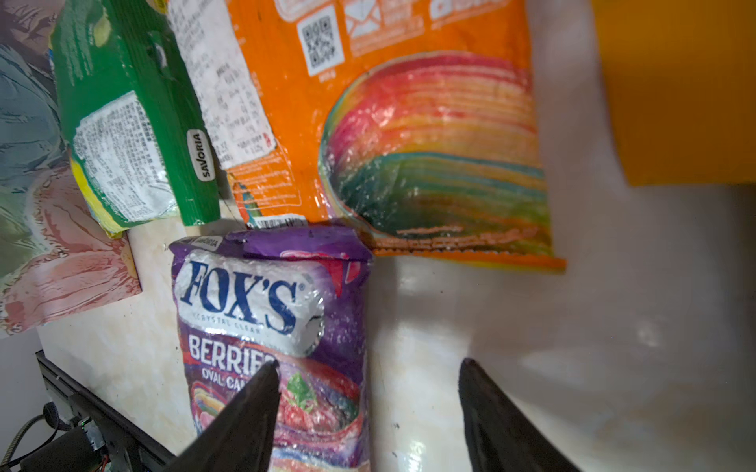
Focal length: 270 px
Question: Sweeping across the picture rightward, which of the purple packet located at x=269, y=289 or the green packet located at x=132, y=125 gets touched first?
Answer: the green packet

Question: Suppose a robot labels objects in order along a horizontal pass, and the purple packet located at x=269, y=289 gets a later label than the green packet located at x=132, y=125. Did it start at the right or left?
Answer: left

